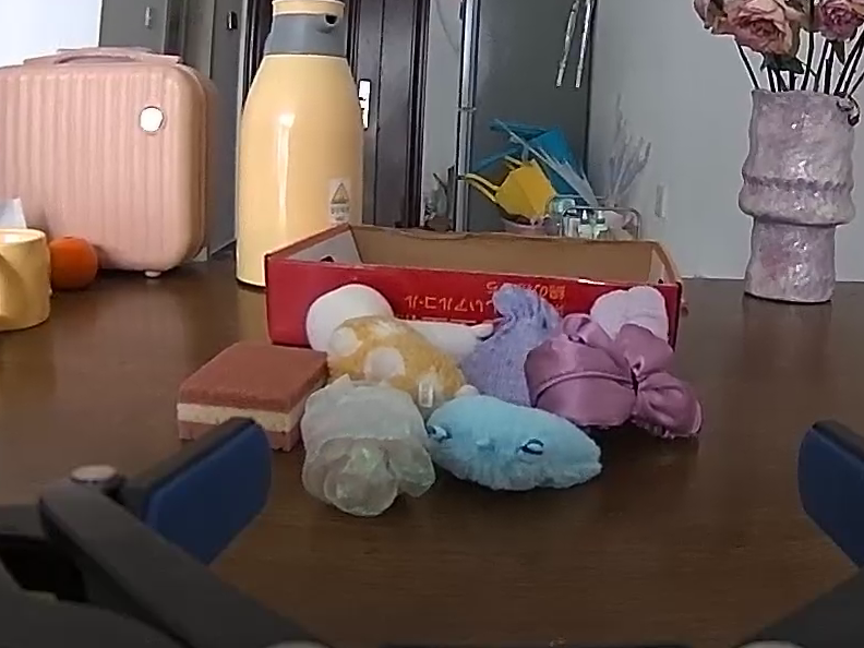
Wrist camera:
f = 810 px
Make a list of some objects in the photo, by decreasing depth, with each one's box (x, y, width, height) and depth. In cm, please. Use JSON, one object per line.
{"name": "pink ceramic vase", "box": [739, 91, 116, 212], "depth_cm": 87.5}
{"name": "orange fruit", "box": [49, 236, 50, 54], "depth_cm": 74.5}
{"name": "red cardboard box", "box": [265, 226, 417, 120], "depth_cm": 61.2}
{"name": "brown sponge", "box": [178, 343, 149, 106], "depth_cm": 44.3}
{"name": "purple satin scrunchie", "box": [525, 314, 178, 123], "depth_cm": 43.2}
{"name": "blue plush toy", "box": [428, 394, 173, 97], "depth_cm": 38.1}

